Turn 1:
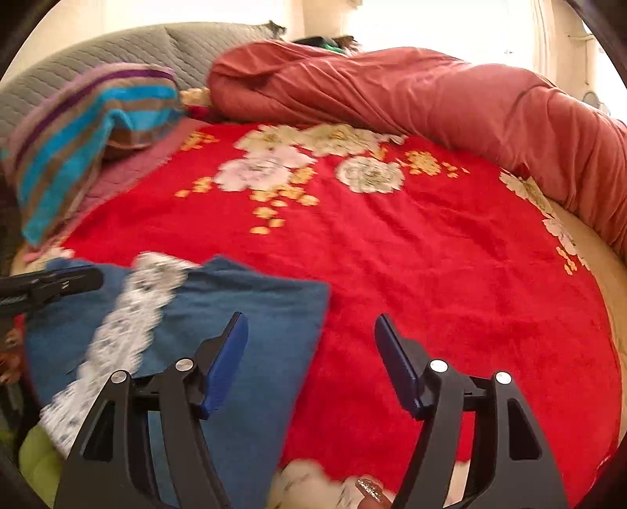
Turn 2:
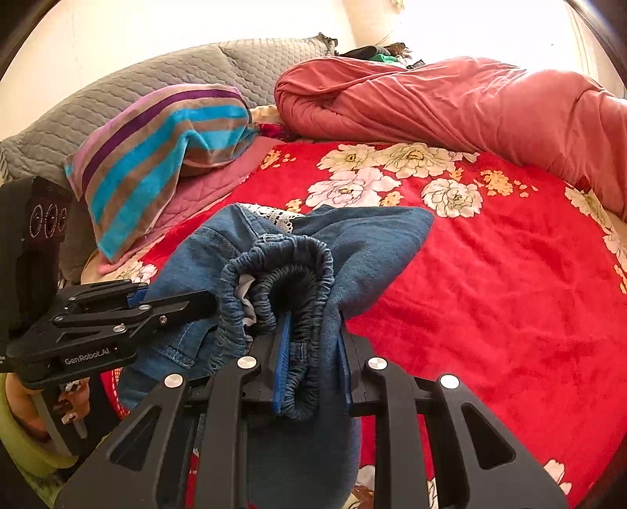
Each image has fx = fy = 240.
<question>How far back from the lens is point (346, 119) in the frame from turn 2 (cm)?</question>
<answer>59.5cm</answer>
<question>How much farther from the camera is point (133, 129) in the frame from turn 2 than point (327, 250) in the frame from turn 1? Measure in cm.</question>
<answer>18.8cm</answer>
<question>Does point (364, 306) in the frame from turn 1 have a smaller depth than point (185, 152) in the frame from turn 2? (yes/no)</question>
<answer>Yes</answer>
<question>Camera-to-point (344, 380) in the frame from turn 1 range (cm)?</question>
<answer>13.8cm</answer>
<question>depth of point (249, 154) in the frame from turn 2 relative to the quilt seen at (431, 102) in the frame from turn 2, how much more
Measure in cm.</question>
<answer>21.7cm</answer>
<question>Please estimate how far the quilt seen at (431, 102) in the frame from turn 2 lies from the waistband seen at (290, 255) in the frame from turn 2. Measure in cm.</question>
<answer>55.1cm</answer>
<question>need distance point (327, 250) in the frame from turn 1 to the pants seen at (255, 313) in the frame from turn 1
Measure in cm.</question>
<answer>10.4cm</answer>
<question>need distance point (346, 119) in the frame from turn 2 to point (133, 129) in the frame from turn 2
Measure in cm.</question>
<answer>58.1cm</answer>
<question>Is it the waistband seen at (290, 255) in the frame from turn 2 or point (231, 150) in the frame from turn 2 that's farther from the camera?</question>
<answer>Point (231, 150) in the frame from turn 2</answer>
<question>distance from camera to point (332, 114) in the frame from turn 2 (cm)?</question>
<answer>62.0cm</answer>
